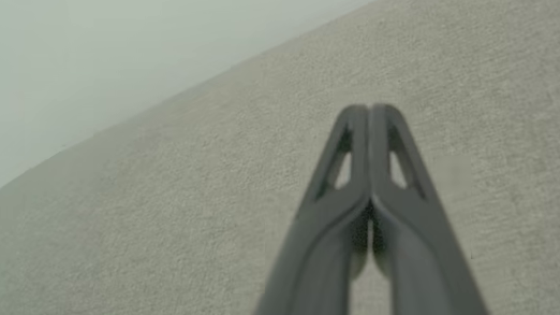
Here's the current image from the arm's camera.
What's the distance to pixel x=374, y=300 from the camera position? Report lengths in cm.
24.8 cm
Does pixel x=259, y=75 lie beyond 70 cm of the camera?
no
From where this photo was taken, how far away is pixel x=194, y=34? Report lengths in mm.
753 mm
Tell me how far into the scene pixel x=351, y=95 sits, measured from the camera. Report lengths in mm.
372 mm
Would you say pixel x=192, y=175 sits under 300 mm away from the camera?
no
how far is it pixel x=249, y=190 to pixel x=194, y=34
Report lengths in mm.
442 mm
